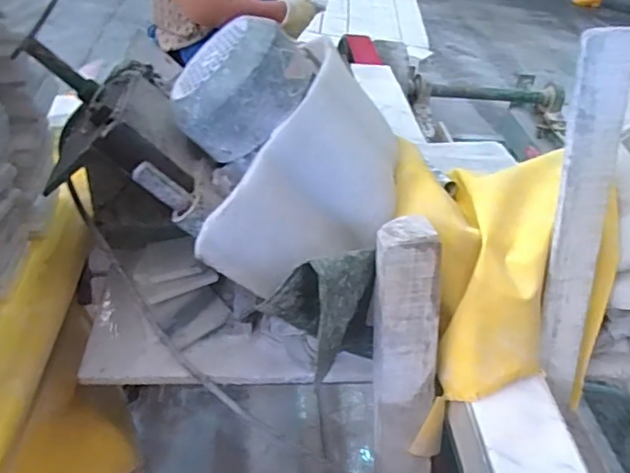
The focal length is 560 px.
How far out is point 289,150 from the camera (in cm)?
56.9

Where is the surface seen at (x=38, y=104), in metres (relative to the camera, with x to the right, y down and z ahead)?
(-0.357, -0.170, 0.724)

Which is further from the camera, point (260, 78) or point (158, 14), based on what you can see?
point (158, 14)

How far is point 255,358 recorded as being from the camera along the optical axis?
748 mm

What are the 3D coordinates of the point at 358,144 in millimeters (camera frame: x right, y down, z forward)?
(47, -100, 610)

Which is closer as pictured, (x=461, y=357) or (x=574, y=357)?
(x=461, y=357)

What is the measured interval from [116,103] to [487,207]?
44.6cm

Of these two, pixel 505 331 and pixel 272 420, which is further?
pixel 272 420

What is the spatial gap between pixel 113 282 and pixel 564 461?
62.8 cm

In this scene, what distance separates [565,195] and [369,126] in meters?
0.236

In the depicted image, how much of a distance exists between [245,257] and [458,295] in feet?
0.872

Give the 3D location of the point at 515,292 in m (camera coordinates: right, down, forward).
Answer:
(0.232, 0.065, 0.649)

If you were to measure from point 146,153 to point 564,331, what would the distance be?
54.9cm

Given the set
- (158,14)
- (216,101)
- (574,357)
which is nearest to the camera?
(216,101)

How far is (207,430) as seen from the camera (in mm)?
1461

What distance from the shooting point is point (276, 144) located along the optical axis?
22.24 inches

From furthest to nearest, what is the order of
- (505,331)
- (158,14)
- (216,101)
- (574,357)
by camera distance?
1. (158,14)
2. (574,357)
3. (505,331)
4. (216,101)

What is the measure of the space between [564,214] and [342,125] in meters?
0.278

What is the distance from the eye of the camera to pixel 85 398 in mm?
793

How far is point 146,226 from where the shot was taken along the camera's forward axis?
88.4cm

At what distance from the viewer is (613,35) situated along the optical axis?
1.890ft

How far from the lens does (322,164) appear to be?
1.924ft

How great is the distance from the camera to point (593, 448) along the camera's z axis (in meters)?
1.499
